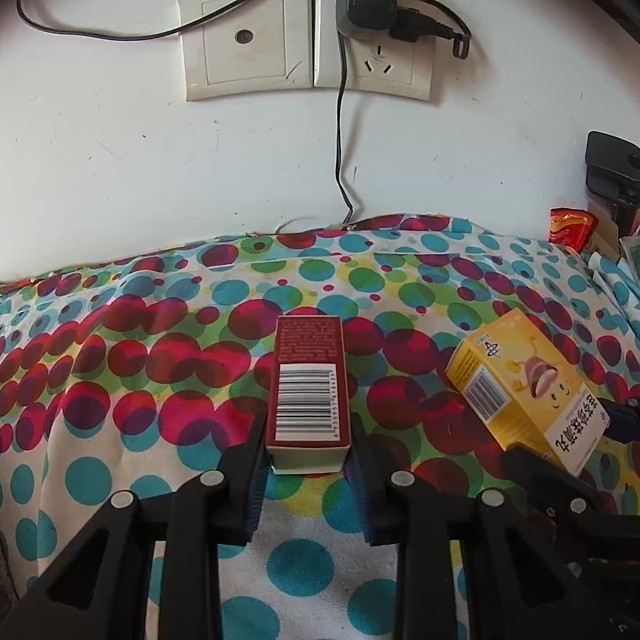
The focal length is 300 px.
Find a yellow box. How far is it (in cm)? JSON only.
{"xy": [524, 389], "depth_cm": 10.8}
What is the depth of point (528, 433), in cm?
10.2
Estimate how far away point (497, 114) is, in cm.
16.7
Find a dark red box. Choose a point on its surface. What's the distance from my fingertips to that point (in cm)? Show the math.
Where the fingertips would meet: pixel (305, 417), depth ≈ 13.1 cm
Dark red box: pixel (309, 389), depth ≈ 10.7 cm
Ahead = object depth - fingertip depth = 10.7 - 13.1 = -2.4 cm
Right of the fingertips ≈ 0.1 cm
Down from the fingertips ≈ -1.6 cm
Total distance = sqrt(ahead^2 + right^2 + down^2) = sqrt((-2.4)^2 + 0.1^2 + (-1.6)^2) = 2.9 cm
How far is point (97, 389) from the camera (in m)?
0.138
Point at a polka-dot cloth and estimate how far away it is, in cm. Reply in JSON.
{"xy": [115, 345], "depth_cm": 15.9}
